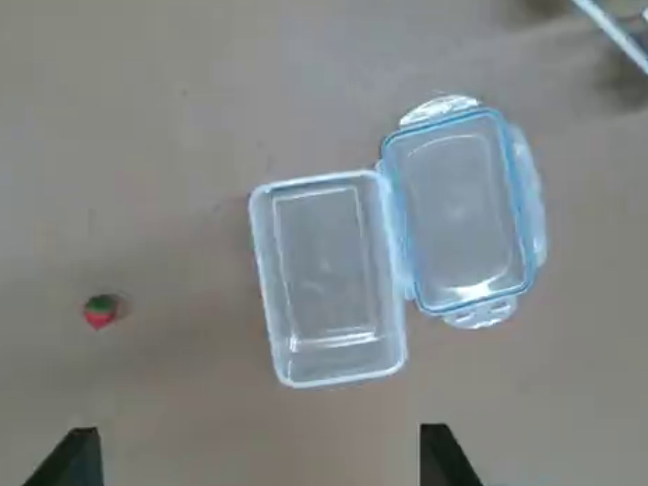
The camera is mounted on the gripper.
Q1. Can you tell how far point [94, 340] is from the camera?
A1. 57.3cm

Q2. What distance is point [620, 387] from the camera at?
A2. 62.4cm

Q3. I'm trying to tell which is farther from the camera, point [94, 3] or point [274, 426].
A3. point [274, 426]

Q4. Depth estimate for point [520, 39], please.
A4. 55.2cm

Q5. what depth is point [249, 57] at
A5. 53.5cm

